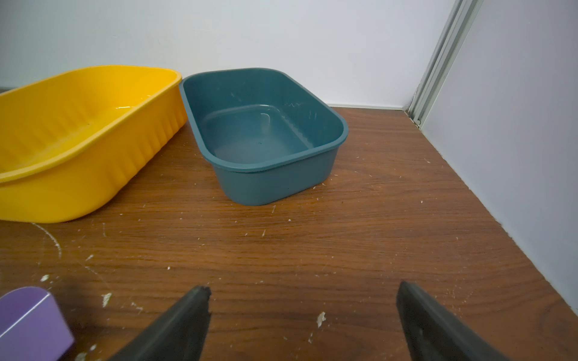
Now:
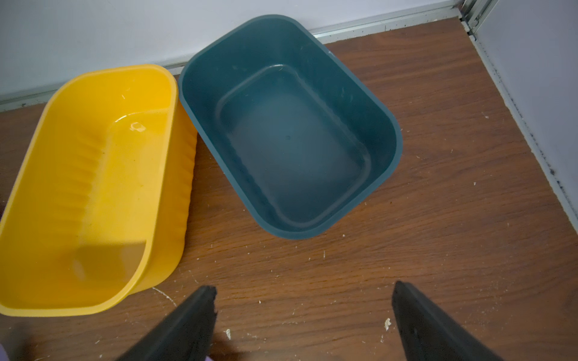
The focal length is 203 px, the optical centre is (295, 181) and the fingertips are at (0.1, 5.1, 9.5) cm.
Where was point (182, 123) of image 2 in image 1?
[172, 104]
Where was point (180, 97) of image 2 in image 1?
[180, 84]
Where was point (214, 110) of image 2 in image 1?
[204, 116]
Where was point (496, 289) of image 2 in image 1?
[453, 298]
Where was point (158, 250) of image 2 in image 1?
[75, 163]
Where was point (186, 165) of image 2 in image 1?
[159, 134]
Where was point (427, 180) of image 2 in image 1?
[378, 192]
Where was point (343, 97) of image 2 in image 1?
[310, 118]
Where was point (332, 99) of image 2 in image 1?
[303, 125]
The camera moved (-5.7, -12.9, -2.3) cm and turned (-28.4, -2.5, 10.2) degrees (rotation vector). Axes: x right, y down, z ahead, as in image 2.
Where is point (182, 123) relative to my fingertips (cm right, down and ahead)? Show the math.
Match in image 1: (172, 104)
Lens distortion: small
With the camera's turn undone = (172, 104) rotated by (28.4, 2.5, -10.2) degrees = (115, -10)
Shift in y = -10 - 123 = -133 px
Pixels from centre = -10 - 181 = -191 px
Depth = (focal length × move down - pixels from centre × move ahead) / shift = (203 × (-12.9) - (-191) × (-2.3)) / (-133) = (-2618.7 - 439.3) / (-133) = -3058 / (-133) = 23.0 cm
Right of the camera ≈ -12.8 cm
Down from the camera ≈ -6.1 cm
From the fingertips = (right, down, depth) - fingertips = (-12.8, -6.1, 23.0) - (0.1, 5.1, 9.5) = (-12.9, -11.2, 13.5) cm
Between the fingers? no
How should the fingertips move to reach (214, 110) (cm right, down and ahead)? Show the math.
Match in image 1: (204, 116)
Lens distortion: small
With the camera's turn undone = (204, 116) rotated by (28.4, 2.5, -10.2) degrees = (163, 0)
Shift in y = 0 - 110 = -110 px
Pixels from centre = 0 - 181 = -181 px
Depth = (focal length × move down - pixels from centre × move ahead) / shift = (203 × (-12.9) - (-181) × (-2.3)) / (-110) = (-2618.7 - 416.3) / (-110) = -3035 / (-110) = 27.6 cm
Right of the camera ≈ -11.1 cm
Down from the camera ≈ -9.0 cm
From the fingertips = (right, down, depth) - fingertips = (-11.1, -9.0, 27.6) - (0.1, 5.1, 9.5) = (-11.2, -14.1, 18.1) cm
Between the fingers? no
